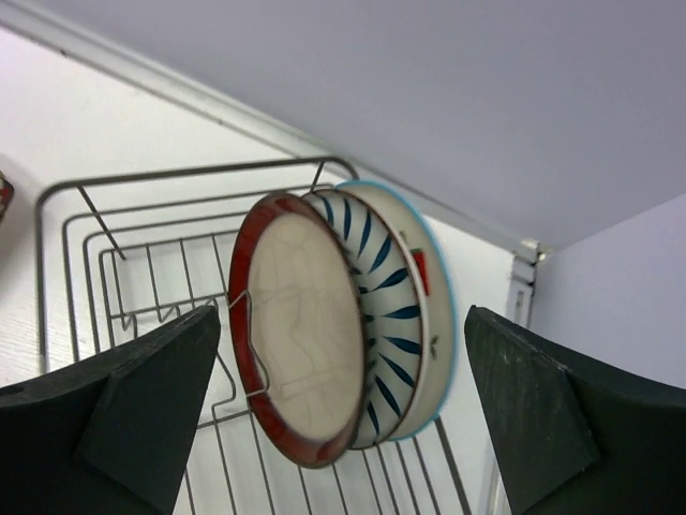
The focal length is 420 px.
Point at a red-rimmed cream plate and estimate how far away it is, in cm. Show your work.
Position in the image: (298, 319)
Endpoints: (274, 193), (320, 466)
Apparent size = sqrt((320 - 274)**2 + (466 - 193)**2) = 277 px
Actual size ~ 19.0 cm
Distance from the camera = focal length * actual size / apparent size = 420 * 19.0 / 277 = 28.8 cm
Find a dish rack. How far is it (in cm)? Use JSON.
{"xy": [142, 240], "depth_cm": 41.1}
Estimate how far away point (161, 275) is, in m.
0.403
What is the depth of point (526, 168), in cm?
45.4
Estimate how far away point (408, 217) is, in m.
0.281
